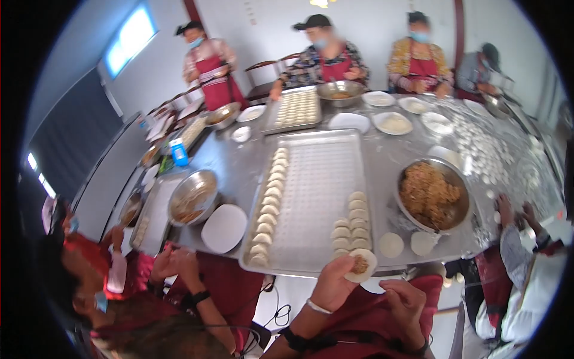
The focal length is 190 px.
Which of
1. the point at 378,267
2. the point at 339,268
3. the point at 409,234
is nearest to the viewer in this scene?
the point at 339,268

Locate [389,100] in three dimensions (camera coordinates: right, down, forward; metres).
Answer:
(0.518, -0.454, 0.904)

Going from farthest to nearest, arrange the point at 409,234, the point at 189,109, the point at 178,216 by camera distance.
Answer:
the point at 189,109 → the point at 178,216 → the point at 409,234

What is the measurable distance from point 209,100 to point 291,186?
131.9cm

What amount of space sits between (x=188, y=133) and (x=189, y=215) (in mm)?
812

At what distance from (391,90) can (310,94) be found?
0.845m

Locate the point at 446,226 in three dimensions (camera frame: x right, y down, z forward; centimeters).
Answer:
(44.4, 14.1, 41.7)

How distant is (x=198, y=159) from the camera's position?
1029 millimetres

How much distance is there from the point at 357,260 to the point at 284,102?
1.015 m

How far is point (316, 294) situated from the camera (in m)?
0.286

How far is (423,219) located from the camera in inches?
18.41

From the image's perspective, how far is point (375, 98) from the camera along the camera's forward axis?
0.960m

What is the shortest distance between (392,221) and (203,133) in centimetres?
118.1

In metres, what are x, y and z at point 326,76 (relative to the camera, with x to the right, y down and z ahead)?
(0.178, -0.702, 1.115)

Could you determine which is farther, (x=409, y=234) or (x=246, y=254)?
(x=246, y=254)

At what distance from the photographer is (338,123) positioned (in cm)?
81.8

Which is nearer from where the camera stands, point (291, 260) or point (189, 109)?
point (291, 260)

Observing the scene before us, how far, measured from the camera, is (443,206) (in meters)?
0.463

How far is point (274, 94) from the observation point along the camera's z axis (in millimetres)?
1138

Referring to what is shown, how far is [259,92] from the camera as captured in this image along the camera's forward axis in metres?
1.840

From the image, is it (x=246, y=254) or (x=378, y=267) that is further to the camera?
(x=246, y=254)

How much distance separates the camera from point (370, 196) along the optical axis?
0.533 m

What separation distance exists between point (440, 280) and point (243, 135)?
42.01 inches
